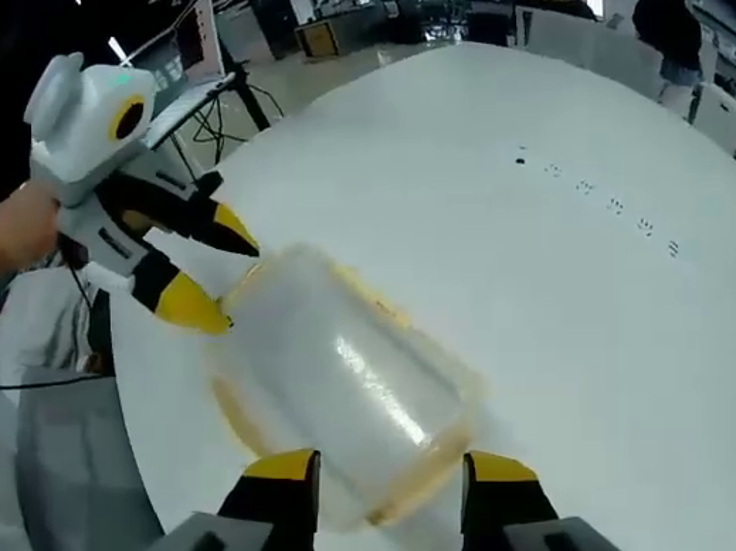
Not the pixel distance, the real one: how far is the spot at pixel (x=193, y=356) from the spot at pixel (x=305, y=91)? Report lengths in cm. Tell me briefly.
From the spot at pixel (x=193, y=356) to the spot at pixel (x=305, y=91) it is 346.2 centimetres.
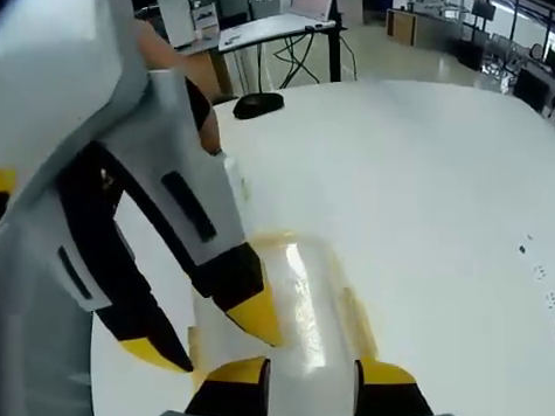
Not the pixel distance, the real one: how far is the spot at pixel (x=300, y=33) from the spot at pixel (x=345, y=125)? Report lengths in cm. Tell me briefly.
From the spot at pixel (x=300, y=33) to the spot at pixel (x=345, y=125) it is 26.8 centimetres.
